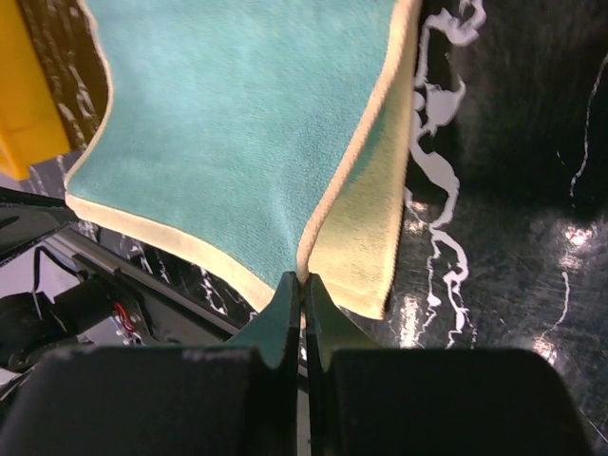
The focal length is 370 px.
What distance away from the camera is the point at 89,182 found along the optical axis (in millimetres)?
263

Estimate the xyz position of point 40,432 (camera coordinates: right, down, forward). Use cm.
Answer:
(-2.2, 1.6, 3.0)

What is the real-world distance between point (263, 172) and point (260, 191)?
0.035 feet

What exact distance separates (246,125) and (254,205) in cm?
4.7

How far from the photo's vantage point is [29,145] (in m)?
0.375

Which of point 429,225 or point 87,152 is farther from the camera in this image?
point 87,152

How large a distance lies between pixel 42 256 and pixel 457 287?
73.1 centimetres

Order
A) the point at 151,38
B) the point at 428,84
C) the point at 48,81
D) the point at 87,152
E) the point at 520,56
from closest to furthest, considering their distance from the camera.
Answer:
the point at 520,56 → the point at 428,84 → the point at 151,38 → the point at 87,152 → the point at 48,81

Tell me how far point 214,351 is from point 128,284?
0.508 meters

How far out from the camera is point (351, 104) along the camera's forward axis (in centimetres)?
16.7

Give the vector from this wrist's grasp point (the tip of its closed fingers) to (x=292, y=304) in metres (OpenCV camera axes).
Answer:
(-0.003, 0.001, -0.043)

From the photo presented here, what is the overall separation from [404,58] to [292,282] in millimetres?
101

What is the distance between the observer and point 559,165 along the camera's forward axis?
134 mm

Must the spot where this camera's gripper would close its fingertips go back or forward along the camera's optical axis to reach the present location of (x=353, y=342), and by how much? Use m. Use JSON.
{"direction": "back", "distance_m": 0.069}

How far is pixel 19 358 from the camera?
0.425 meters

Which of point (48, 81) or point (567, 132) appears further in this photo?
point (48, 81)

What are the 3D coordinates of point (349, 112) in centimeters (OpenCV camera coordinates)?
(1.9, -5.4, 16.8)

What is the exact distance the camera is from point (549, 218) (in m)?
0.143

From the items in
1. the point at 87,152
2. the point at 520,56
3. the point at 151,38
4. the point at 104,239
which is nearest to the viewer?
the point at 520,56

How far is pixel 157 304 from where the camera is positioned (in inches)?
17.74

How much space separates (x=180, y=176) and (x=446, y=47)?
167 millimetres

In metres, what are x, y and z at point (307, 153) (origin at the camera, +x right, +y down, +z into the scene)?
(0.000, -0.039, 0.183)

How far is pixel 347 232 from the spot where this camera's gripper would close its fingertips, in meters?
0.068

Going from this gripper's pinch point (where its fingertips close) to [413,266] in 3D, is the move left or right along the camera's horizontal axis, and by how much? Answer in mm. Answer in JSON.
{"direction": "right", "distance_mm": 57}

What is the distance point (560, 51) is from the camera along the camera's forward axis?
0.393 ft

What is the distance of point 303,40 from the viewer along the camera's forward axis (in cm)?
17.0

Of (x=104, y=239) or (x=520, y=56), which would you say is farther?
(x=104, y=239)
